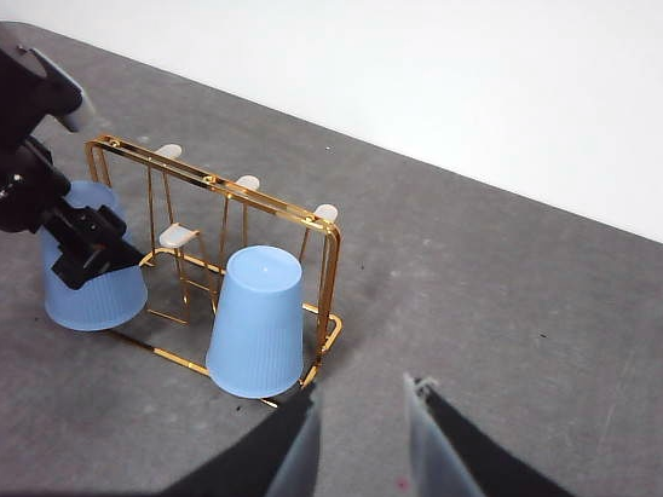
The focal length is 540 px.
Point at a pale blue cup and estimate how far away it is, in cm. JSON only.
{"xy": [255, 351], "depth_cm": 41.3}
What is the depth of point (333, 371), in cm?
53.0
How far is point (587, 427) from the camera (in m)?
0.536
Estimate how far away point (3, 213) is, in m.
0.347
